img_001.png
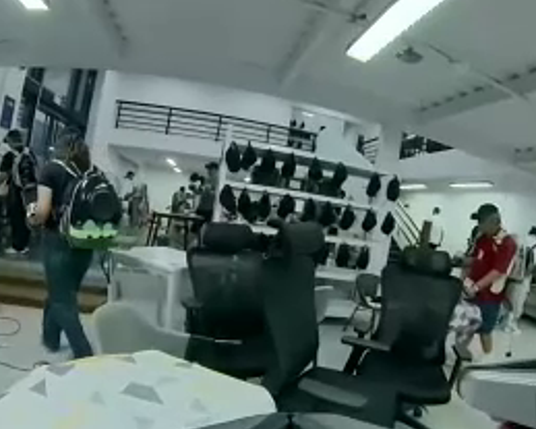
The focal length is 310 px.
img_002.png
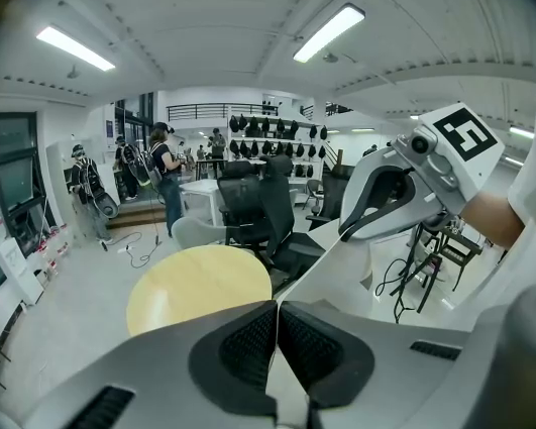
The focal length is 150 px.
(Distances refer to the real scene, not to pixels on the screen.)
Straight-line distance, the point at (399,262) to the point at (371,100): 4.10 meters.
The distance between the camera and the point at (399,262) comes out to 1.69 meters.
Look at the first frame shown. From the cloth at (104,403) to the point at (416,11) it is 2.34 meters.
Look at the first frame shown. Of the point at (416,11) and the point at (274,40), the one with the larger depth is the point at (274,40).
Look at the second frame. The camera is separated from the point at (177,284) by 0.56 meters.
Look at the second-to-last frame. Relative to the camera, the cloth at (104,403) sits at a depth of 0.61 meters.
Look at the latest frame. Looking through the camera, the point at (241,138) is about 2.60 meters away.
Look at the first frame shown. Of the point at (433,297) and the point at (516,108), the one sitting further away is the point at (516,108).
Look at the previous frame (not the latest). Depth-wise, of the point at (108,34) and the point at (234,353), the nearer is the point at (234,353).
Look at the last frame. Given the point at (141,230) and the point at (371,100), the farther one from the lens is the point at (371,100).
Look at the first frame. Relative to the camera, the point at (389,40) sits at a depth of 2.03 meters.
